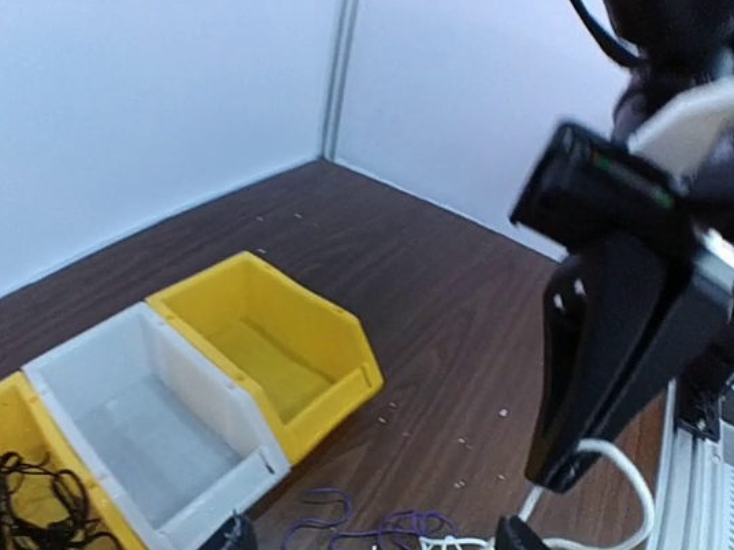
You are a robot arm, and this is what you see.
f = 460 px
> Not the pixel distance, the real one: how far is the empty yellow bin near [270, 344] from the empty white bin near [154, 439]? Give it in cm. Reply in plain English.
Going straight from the empty yellow bin near [270, 344] to the empty white bin near [154, 439] covers 15.5 cm.
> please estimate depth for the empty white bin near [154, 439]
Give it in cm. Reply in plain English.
In this image, the depth of the empty white bin near [154, 439] is roughly 33.7 cm.
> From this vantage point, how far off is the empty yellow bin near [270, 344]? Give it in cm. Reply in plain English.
In camera coordinates, the empty yellow bin near [270, 344] has a depth of 45.3 cm.
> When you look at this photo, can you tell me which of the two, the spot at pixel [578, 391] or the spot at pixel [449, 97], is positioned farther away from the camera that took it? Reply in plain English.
Of the spot at pixel [578, 391] and the spot at pixel [449, 97], the one with the larger depth is the spot at pixel [449, 97].
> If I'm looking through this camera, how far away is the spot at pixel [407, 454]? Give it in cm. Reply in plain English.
The spot at pixel [407, 454] has a depth from the camera of 37.4 cm.
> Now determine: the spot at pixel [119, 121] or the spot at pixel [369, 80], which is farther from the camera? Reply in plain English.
Between the spot at pixel [119, 121] and the spot at pixel [369, 80], the more distant from the lens is the spot at pixel [369, 80].
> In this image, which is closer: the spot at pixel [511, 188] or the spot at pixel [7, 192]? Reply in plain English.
Of the spot at pixel [511, 188] and the spot at pixel [7, 192], the shallower in depth is the spot at pixel [7, 192].
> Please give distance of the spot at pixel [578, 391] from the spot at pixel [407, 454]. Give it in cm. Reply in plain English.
Straight-line distance, the spot at pixel [578, 391] to the spot at pixel [407, 454]: 28.5 cm.
